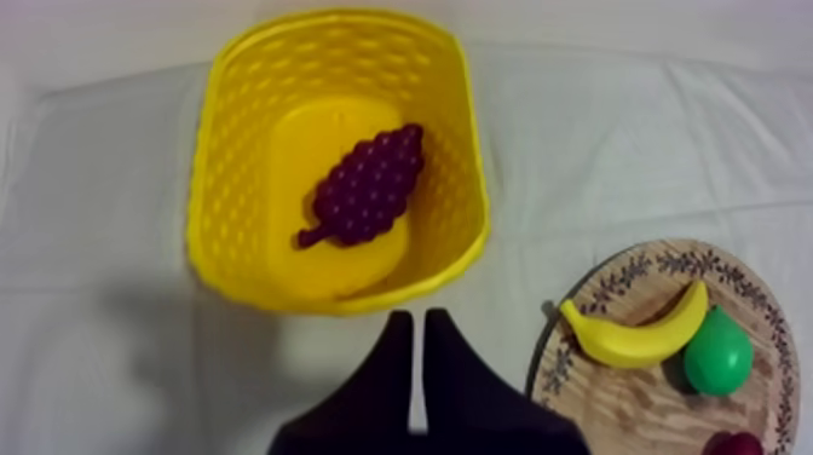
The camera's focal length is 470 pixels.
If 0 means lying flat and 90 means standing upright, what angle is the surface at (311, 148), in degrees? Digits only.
1

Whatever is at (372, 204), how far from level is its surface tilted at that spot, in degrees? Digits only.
29

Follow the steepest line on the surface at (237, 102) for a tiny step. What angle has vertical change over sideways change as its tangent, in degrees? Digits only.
81

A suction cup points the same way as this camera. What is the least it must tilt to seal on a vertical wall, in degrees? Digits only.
71

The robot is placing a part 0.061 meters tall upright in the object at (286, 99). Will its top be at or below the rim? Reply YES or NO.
YES

